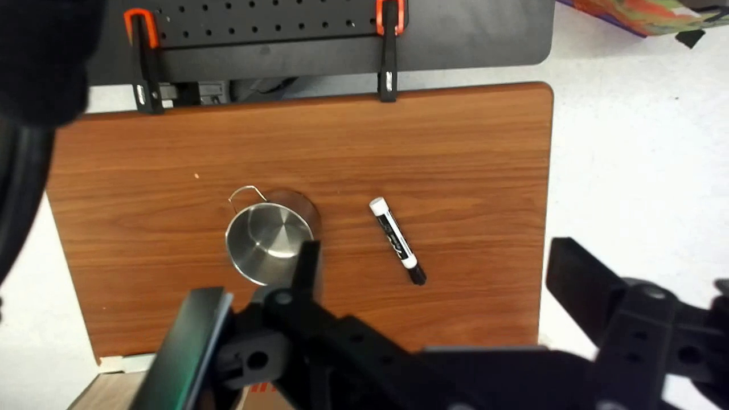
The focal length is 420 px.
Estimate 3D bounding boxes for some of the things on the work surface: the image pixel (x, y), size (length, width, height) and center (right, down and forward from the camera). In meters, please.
black and white marker: [379, 206], [0.122, 0.019, 0.016], [0.042, 0.045, 0.508] m

